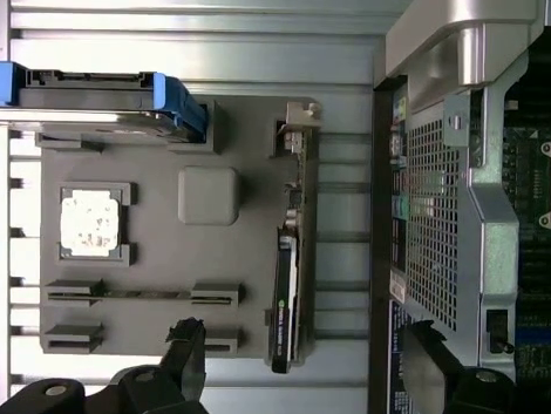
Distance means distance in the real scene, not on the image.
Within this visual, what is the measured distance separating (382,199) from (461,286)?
0.14m

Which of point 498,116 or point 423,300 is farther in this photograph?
point 423,300

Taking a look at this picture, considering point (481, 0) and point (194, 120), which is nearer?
point (481, 0)

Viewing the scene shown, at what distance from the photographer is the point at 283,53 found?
1.207 ft

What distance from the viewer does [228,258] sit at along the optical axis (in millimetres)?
371

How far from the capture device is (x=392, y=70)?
0.30 metres

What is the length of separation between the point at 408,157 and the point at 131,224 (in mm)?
218

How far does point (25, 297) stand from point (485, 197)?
1.161 ft

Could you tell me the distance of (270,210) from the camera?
1.211ft

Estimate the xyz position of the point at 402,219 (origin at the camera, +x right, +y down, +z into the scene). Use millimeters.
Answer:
(91, 9, 329)

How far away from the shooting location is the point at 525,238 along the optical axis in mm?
356

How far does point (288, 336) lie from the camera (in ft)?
0.98

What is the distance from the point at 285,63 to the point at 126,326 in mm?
247

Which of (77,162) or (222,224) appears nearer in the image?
(222,224)

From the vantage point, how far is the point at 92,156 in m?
0.36

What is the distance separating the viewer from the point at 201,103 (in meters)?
0.33

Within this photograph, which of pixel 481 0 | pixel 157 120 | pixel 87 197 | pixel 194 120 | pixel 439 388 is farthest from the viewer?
pixel 87 197

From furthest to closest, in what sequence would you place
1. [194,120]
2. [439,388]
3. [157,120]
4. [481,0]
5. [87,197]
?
1. [87,197]
2. [194,120]
3. [157,120]
4. [481,0]
5. [439,388]

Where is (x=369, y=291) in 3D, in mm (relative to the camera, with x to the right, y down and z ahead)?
(74, 66, 365)

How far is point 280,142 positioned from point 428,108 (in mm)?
114

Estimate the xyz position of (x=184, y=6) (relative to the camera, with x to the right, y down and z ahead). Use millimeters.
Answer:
(-73, -162, 366)

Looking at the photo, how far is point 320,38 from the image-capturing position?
0.37m

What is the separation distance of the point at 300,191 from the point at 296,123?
0.07m
